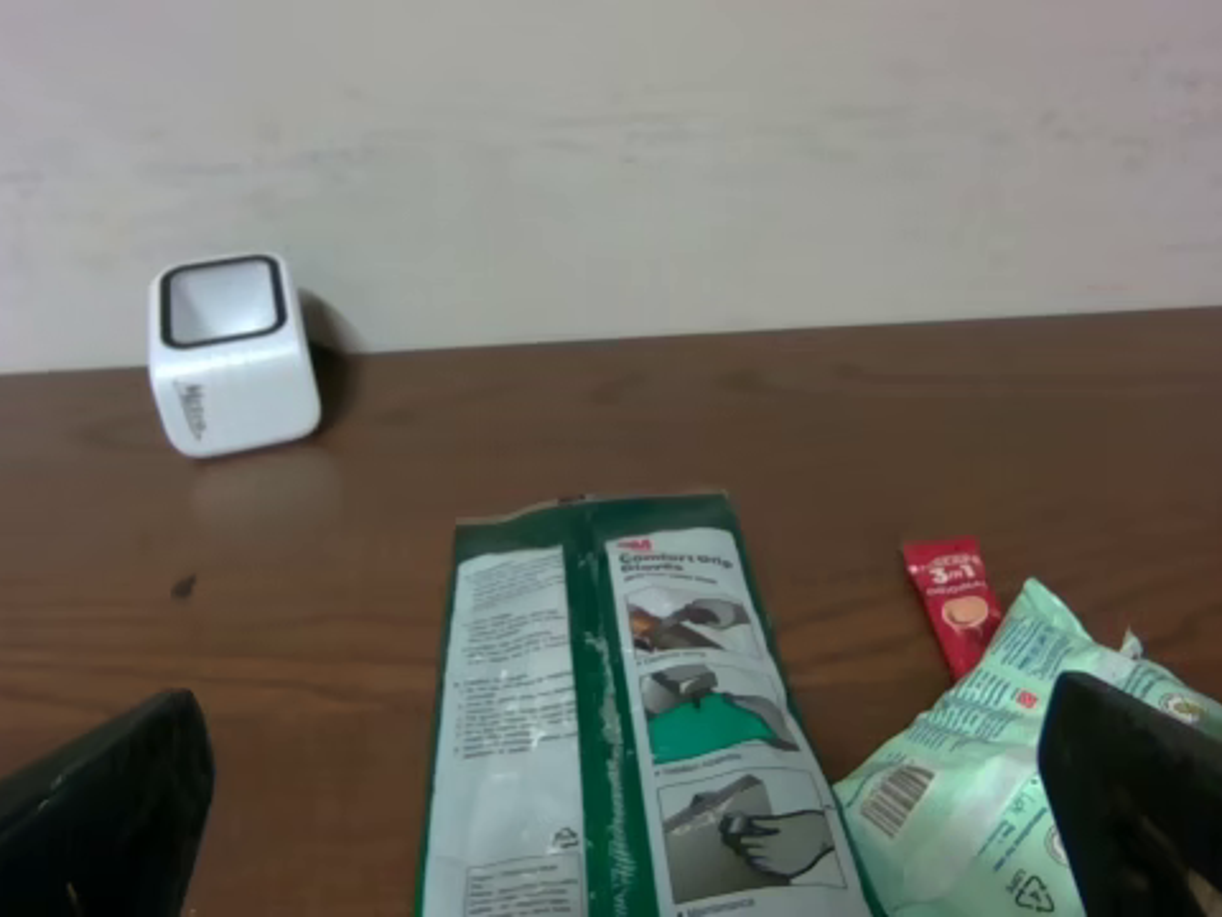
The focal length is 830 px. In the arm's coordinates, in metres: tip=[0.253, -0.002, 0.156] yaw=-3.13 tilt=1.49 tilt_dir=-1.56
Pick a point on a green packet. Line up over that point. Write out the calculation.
Green packet: at (632, 798)
Going straight down, the gripper lands: below the picture
Error right in the picture ≈ -0.004 m
Error up in the picture ≈ 0.108 m
Picture right, in the arm's axes = (cos(yaw), sin(yaw)) = (cos(-3.13), sin(-3.13)) = (-1.000, -0.012)
Picture up, in the arm's axes = (-sin(yaw), cos(yaw)) = (0.012, -1.000)
Move = error right × picture right + error up × picture up = -0.004 × (-1.000, -0.012) + 0.108 × (0.012, -1.000) = (0.005, -0.108) m
New position = tip + move = (0.253, -0.002) + (0.005, -0.108) = (0.258, -0.110) m
Distance to move = √(0.005² + (-0.108)²) = 0.108 m
Lined up before moving (within 0.02 m)? 0.108 ≥ 0.02, so no
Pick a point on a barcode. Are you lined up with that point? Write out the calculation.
Barcode: at (899, 790)
Going straight down, the gripper lands: below the picture
Error right in the picture ≈ 0.081 m
Error up in the picture ≈ 0.110 m
Picture right, in the arm's axes = (cos(yaw), sin(yaw)) = (cos(-3.13), sin(-3.13)) = (-1.000, -0.012)
Picture up, in the arm's axes = (-sin(yaw), cos(yaw)) = (0.012, -1.000)
Move = error right × picture right + error up × picture up = 0.081 × (-1.000, -0.012) + 0.110 × (0.012, -1.000) = (-0.080, -0.111) m
New position = tip + move = (0.253, -0.002) + (-0.080, -0.111) = (0.173, -0.113) m
Distance to move = √((-0.080)² + (-0.111)²) = 0.137 m
Lined up (within 0.02 m)? 0.137 ≥ 0.02, so no
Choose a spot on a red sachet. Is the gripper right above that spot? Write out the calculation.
Red sachet: at (943, 561)
Going straight down, the gripper lands: below the picture
Error right in the picture ≈ 0.135 m
Error up in the picture ≈ 0.228 m
Picture right, in the arm's axes = (cos(yaw), sin(yaw)) = (cos(-3.13), sin(-3.13)) = (-1.000, -0.012)
Picture up, in the arm's axes = (-sin(yaw), cos(yaw)) = (0.012, -1.000)
Move = error right × picture right + error up × picture up = 0.135 × (-1.000, -0.012) + 0.228 × (0.012, -1.000) = (-0.132, -0.230) m
New position = tip + move = (0.253, -0.002) + (-0.132, -0.230) = (0.121, -0.232) m
Distance to move = √((-0.132)² + (-0.230)²) = 0.265 m
Lined up (within 0.02 m)? 0.265 ≥ 0.02, so no
